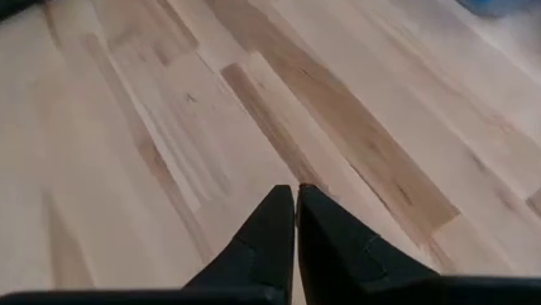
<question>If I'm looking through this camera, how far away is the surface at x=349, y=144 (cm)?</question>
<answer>35.2 centimetres.</answer>
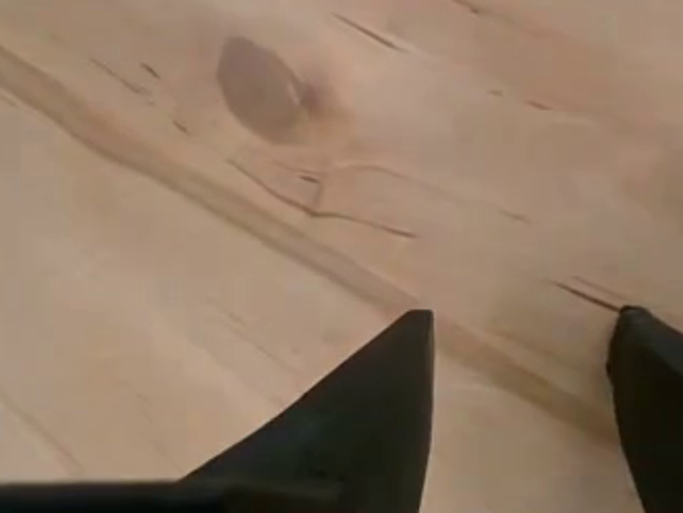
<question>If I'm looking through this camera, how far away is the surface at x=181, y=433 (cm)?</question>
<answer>17.0 centimetres.</answer>
